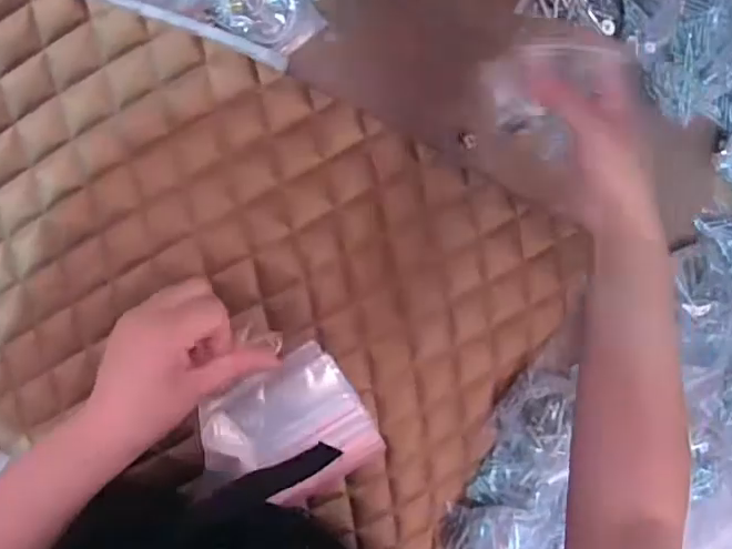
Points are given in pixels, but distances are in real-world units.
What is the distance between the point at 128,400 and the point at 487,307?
35.0 centimetres

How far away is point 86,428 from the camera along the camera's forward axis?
393mm

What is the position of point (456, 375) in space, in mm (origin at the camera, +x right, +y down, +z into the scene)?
(86, 93, 636)

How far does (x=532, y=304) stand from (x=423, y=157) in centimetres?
17.2

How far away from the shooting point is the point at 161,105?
0.530m

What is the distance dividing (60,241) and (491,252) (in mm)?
380

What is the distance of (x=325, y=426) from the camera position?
1.941 feet

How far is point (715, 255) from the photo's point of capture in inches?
25.35

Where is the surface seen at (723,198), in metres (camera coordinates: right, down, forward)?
(0.386, -0.094, 0.658)

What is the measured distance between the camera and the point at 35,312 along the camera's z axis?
549 millimetres

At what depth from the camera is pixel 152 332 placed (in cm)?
40.3

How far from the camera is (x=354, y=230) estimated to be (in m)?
0.597

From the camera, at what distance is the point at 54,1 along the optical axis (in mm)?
445

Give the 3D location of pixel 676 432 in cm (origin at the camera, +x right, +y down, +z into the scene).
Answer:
(20.4, 9.1, 40.0)

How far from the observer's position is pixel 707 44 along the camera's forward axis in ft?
1.833
